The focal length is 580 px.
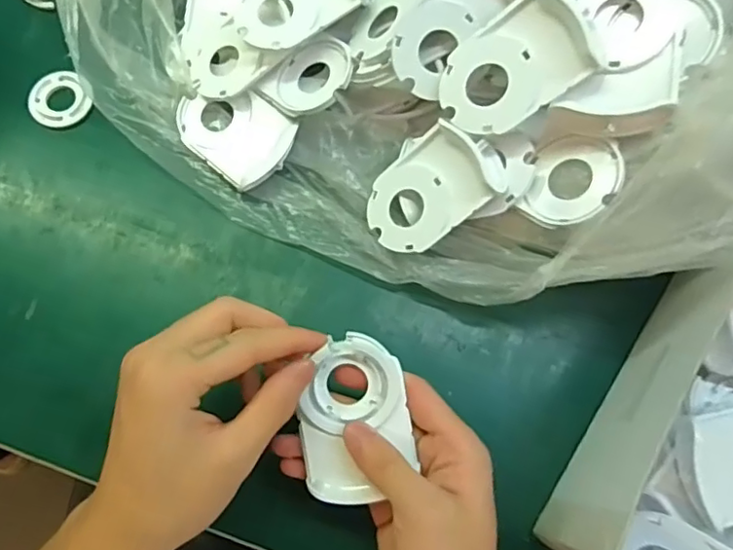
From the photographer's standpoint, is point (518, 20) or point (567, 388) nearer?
point (518, 20)

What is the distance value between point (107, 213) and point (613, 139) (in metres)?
0.309

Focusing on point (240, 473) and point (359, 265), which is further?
point (359, 265)

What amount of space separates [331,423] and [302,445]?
0.021m

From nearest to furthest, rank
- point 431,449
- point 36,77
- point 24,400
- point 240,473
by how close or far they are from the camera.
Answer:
point 240,473
point 431,449
point 24,400
point 36,77

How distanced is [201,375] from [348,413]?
0.287ft

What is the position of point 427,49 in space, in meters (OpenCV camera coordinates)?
(0.035, -0.134, 0.348)

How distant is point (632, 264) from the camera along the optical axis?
0.310 m

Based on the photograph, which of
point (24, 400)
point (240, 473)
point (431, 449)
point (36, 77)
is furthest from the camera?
point (36, 77)

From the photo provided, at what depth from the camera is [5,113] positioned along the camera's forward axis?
1.280ft

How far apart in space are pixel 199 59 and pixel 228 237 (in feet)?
0.426

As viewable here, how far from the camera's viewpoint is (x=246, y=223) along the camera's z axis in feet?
1.242

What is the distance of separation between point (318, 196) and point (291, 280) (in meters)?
0.059

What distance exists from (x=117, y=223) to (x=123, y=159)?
4.8 centimetres

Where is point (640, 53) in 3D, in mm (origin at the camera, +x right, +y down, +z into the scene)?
(138, -114, 312)

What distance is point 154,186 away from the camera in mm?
381

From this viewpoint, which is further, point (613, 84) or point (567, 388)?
point (567, 388)

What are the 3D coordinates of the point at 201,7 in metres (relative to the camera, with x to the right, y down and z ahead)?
(-0.119, -0.192, 0.405)

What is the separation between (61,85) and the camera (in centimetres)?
39.8

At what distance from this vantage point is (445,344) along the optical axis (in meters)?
0.367

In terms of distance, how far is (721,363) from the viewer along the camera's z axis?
13.54 inches

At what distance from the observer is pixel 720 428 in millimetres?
322

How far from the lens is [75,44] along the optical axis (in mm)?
372
